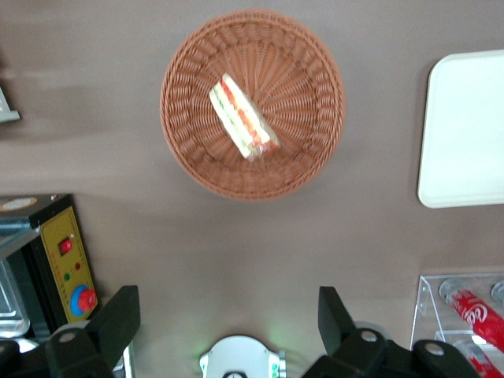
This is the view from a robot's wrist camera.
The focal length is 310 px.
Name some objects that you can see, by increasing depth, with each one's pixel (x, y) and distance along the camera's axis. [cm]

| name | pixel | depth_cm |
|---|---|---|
| wrapped sandwich | [246, 127] | 44.1 |
| round wicker basket | [284, 68] | 49.9 |
| red cola bottle | [483, 320] | 52.9 |
| white tray | [462, 162] | 55.5 |
| clear plastic container | [434, 319] | 67.4 |

